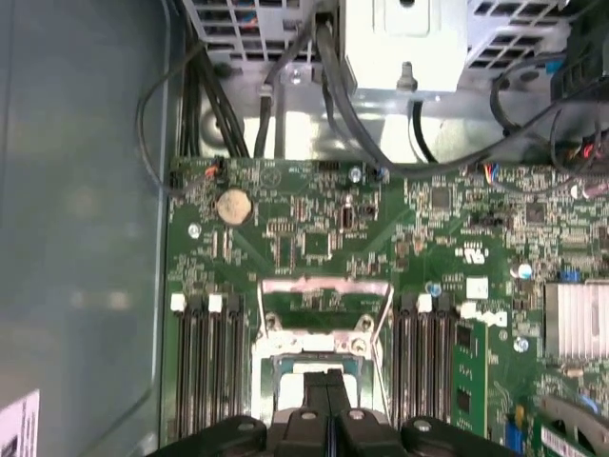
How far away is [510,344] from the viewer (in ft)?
0.729

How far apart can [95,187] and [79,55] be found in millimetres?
46

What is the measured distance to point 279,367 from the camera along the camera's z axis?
21.5 centimetres

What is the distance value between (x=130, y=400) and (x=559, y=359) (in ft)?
0.786

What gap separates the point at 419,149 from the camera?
23.9 centimetres

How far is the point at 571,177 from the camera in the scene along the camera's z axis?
0.223 meters

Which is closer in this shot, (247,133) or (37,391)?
(37,391)

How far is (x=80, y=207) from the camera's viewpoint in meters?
0.133

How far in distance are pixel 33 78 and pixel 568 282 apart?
270 mm

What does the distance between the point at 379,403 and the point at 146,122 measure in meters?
0.201

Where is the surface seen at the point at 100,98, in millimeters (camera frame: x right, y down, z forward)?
(-79, -52, 145)

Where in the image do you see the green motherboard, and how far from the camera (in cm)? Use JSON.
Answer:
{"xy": [314, 208], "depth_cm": 22.5}

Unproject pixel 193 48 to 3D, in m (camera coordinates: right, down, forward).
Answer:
(-0.062, -0.105, 0.214)

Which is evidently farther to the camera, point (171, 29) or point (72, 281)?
point (171, 29)

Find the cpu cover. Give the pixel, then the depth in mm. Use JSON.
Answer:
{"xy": [286, 284], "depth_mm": 222}

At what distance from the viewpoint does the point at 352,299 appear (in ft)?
0.729

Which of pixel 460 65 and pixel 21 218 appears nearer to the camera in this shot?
pixel 21 218

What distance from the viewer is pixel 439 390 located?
0.708 feet

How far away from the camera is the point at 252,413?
21.6 centimetres
